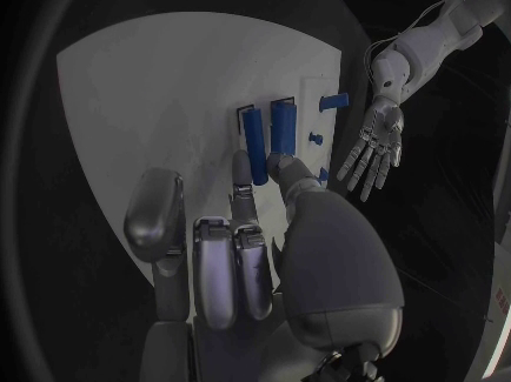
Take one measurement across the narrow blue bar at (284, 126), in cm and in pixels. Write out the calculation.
Actual span ≈ 2.6 cm
Opposite edges: (271, 126), (296, 126)
Span in the image = 296 − 271 = 25 px
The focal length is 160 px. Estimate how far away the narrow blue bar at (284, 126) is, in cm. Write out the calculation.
Distance = focal length × actual span / span in the image = 160 × 2.6 / 25 = 16.6 cm
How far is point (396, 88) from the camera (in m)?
0.276
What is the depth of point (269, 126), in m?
0.173
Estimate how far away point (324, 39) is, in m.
0.204
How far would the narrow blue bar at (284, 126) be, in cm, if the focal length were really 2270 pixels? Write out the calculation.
Distance = focal length × actual span / span in the image = 2270 × 2.6 / 25 = 236.1 cm
